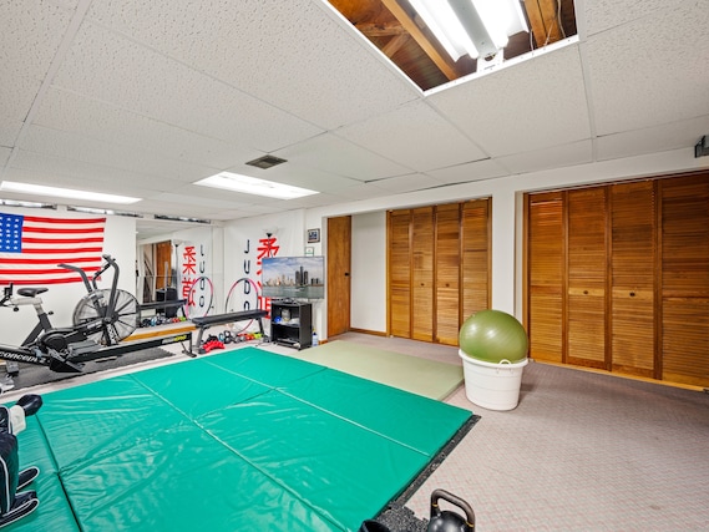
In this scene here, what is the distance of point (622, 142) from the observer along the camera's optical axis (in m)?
3.03

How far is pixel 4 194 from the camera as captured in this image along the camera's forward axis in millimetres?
4353

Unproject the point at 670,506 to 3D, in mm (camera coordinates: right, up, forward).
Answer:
(1872, -1429, 1966)

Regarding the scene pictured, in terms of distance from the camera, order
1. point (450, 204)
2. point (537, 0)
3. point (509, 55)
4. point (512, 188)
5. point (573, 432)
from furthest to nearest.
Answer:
point (450, 204)
point (512, 188)
point (573, 432)
point (509, 55)
point (537, 0)

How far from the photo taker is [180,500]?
1787 millimetres

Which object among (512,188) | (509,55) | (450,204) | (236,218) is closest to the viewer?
(509,55)

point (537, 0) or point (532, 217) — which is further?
point (532, 217)

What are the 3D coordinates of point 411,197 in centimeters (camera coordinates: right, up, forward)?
(88, 107, 492)

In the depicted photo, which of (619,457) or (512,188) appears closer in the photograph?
(619,457)

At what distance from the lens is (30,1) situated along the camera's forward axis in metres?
1.15

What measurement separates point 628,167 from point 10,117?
18.2 feet

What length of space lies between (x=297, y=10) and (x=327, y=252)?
4.76 metres

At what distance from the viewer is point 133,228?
6092 mm

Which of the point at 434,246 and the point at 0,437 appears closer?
the point at 0,437

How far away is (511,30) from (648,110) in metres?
1.48

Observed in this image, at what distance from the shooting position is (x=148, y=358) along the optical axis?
15.1ft

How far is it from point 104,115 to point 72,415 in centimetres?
260

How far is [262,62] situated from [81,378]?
441cm

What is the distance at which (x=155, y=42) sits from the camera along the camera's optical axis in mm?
1413

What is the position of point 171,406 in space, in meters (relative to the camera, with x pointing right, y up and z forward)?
(-1.77, -1.36, 2.92)

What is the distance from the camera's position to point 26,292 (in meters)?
3.69

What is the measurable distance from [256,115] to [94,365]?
4342mm

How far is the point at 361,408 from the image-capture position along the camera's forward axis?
9.93 feet
